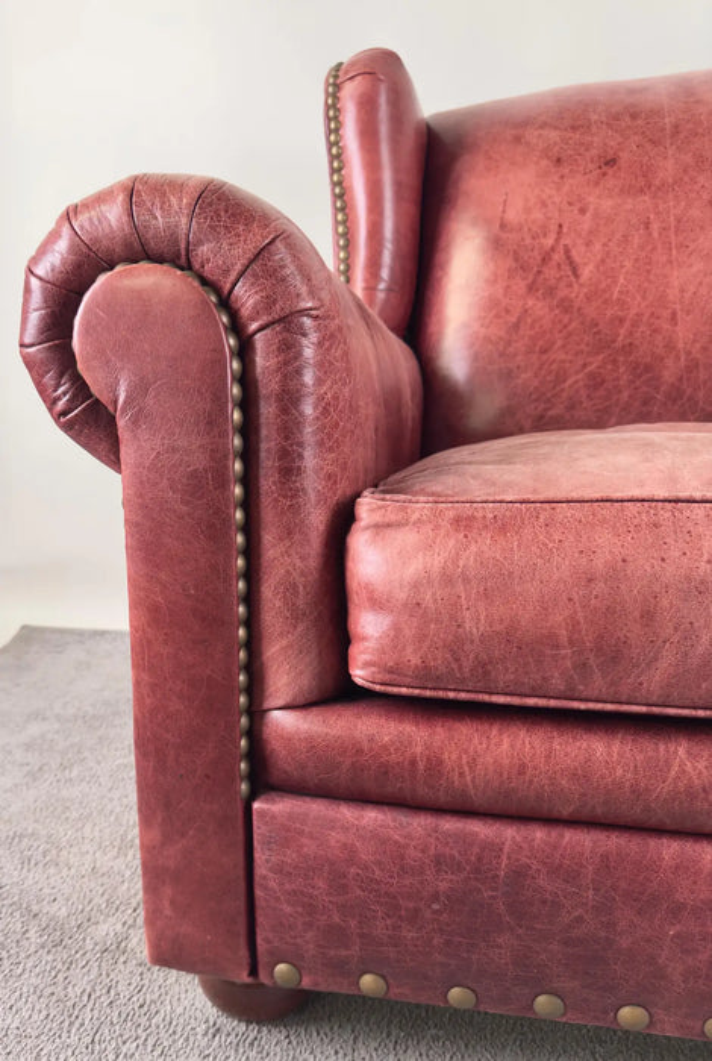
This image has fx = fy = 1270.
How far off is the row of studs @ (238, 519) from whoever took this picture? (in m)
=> 0.886 metres
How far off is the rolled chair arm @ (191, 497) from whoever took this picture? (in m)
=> 0.885 metres
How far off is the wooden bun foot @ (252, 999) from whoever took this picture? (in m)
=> 0.971 metres
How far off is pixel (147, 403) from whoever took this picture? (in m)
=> 0.880 metres
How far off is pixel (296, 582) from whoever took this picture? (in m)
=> 0.894 metres
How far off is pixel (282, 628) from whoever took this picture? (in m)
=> 0.898 metres
